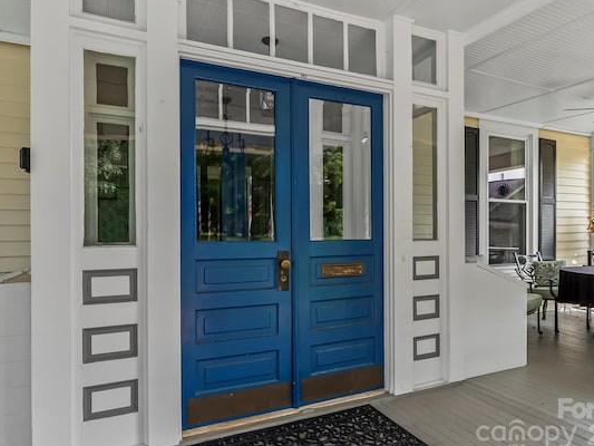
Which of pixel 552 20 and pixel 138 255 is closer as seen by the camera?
pixel 138 255

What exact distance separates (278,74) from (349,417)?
8.17 feet

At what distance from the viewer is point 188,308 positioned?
2611 millimetres

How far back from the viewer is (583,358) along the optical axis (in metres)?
3.96

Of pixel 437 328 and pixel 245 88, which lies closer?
pixel 245 88

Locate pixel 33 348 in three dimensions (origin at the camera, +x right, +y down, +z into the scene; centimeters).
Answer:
(-143, 68, 223)

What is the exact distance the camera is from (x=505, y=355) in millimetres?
3691

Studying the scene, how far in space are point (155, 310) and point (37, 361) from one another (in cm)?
64

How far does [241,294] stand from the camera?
9.05 feet

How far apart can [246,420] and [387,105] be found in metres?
2.62

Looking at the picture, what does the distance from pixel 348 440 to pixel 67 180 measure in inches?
90.4

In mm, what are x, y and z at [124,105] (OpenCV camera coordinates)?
(-1061, -724, 2509)

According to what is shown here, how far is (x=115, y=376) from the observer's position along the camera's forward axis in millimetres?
2402

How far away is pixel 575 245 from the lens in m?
6.96

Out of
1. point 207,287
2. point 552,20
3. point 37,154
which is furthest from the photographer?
point 552,20

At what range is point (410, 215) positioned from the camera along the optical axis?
3.28 m

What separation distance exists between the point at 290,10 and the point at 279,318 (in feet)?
7.42

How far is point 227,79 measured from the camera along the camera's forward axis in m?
2.74

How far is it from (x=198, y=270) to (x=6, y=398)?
1.26m

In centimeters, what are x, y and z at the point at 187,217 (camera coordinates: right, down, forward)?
(-71, -3, 263)

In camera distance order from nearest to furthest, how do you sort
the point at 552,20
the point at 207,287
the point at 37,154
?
1. the point at 37,154
2. the point at 207,287
3. the point at 552,20

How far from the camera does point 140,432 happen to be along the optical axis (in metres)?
2.45

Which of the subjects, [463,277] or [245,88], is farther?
[463,277]
